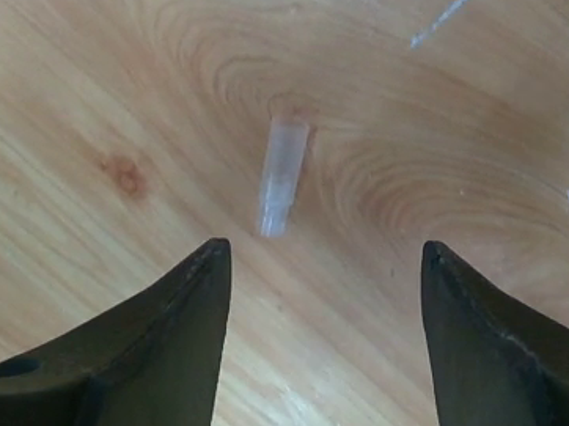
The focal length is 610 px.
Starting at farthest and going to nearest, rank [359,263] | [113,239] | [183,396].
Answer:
[113,239], [359,263], [183,396]

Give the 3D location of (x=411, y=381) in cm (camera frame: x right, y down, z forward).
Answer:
(3.8, 5.0, 18.3)

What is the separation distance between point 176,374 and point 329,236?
82 mm

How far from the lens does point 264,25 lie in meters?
0.154

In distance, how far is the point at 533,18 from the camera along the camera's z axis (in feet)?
0.432

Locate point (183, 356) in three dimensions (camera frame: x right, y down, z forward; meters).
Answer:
(-0.016, 0.023, 0.103)

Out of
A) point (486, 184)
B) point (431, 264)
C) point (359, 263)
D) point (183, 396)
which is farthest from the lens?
point (359, 263)

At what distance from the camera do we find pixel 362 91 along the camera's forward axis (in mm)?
152

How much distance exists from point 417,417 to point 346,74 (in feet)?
0.348

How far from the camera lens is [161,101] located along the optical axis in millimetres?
174

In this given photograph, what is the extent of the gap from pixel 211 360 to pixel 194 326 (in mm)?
19

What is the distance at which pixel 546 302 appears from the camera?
0.518ft

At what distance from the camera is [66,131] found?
0.189 meters

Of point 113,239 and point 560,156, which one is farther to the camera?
point 113,239

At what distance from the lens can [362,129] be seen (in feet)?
0.513

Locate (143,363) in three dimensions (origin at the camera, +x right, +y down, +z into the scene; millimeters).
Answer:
(-18, 19, 82)

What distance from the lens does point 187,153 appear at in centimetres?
17.7

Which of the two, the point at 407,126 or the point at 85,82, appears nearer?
the point at 407,126

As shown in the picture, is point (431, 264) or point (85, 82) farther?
point (85, 82)

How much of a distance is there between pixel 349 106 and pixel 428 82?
2.1cm

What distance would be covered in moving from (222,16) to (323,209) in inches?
2.29

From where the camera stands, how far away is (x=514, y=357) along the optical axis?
0.079m

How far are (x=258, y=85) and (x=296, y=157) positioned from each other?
22 mm
